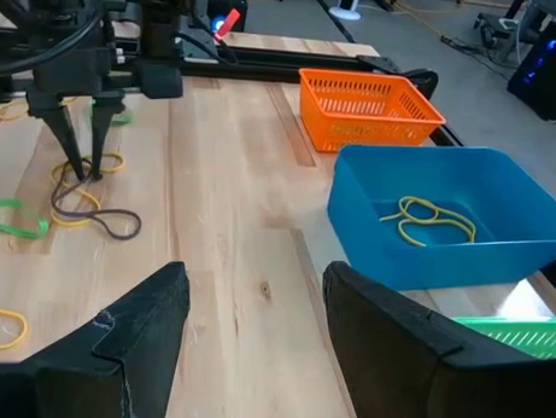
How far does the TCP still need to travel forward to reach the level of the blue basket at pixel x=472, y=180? 0.303 m or so.
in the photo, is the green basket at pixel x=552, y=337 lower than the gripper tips Yes.
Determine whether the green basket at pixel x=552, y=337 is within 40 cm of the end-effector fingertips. Yes.
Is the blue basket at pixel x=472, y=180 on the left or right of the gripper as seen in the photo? The blue basket at pixel x=472, y=180? right.
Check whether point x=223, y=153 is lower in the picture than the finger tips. No.
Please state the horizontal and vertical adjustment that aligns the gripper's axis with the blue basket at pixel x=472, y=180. The gripper should go 0.250 m to the right and 0.057 m down.
